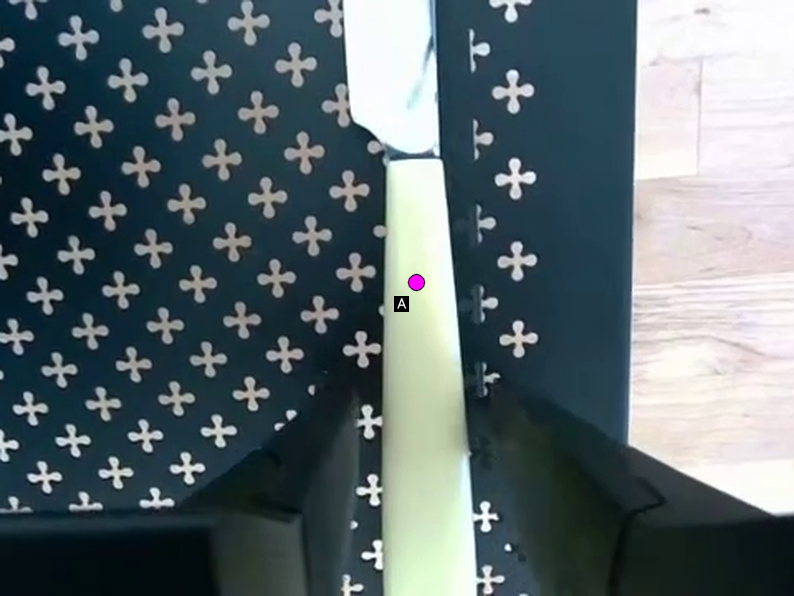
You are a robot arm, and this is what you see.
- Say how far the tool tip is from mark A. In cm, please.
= 2.6
